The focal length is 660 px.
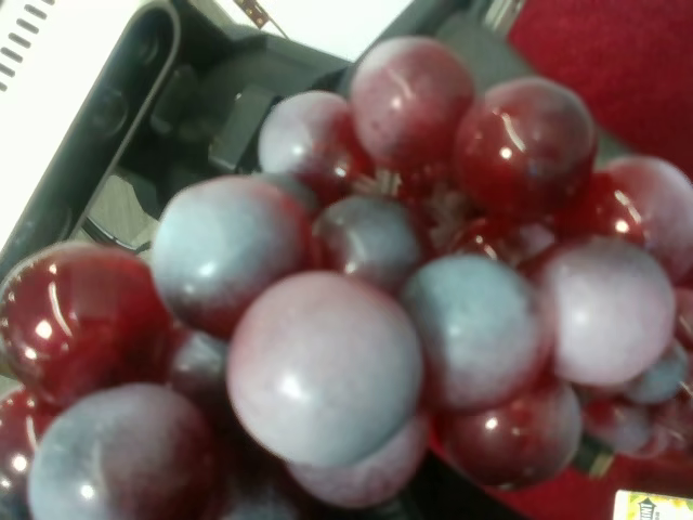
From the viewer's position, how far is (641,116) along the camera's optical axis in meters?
0.563

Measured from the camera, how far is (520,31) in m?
0.721

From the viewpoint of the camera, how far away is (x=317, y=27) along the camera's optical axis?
0.676m

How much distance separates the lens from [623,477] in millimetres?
430

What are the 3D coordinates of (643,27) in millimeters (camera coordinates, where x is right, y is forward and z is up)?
(264, 608, 223)

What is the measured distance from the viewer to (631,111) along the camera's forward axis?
573 millimetres

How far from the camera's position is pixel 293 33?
2.212 feet

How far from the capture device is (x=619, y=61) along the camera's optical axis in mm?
607

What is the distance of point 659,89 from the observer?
1.854 ft

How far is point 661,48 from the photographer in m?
0.585
